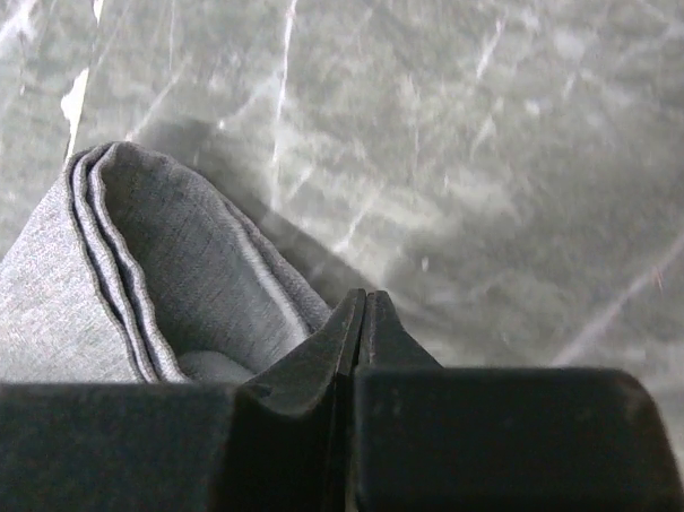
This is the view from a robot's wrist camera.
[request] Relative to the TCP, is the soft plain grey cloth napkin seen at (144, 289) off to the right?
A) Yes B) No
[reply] B
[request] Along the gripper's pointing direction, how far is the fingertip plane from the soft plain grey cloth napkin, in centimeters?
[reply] 0.7 centimetres
